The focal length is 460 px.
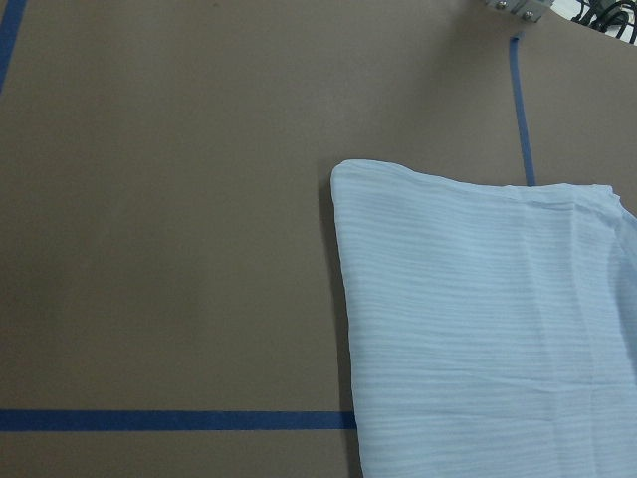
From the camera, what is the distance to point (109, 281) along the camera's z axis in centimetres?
25.6

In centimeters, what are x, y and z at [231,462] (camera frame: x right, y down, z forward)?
(-4.7, 11.9, 25.0)

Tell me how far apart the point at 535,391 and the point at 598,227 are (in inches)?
6.77

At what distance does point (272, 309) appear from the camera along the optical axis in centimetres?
28.3

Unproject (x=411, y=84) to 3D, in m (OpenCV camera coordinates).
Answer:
(0.076, -0.130, 0.383)

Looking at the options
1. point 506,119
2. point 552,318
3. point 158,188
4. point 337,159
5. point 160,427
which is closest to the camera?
point 160,427

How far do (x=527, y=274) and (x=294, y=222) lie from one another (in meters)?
0.19

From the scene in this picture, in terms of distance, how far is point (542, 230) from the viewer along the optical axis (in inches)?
15.15

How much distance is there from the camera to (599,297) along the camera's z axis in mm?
384

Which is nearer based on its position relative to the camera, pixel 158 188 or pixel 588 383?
pixel 158 188

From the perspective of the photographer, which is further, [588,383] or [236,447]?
[588,383]

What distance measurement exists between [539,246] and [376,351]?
178 millimetres

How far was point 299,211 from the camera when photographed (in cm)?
31.1

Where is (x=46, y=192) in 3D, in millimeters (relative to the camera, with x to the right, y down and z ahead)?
(-153, -27, 259)

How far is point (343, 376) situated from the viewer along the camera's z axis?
0.29 m

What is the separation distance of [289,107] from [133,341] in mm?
189

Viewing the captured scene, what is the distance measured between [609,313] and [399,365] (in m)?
0.21

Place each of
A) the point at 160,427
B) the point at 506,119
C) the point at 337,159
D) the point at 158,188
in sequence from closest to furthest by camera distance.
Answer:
the point at 160,427 < the point at 158,188 < the point at 337,159 < the point at 506,119

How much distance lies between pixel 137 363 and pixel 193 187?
0.359ft

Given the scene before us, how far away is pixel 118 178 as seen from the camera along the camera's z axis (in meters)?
0.28

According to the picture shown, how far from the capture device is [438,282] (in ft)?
1.09

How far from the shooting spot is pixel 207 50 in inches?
12.76

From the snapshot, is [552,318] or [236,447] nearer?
[236,447]
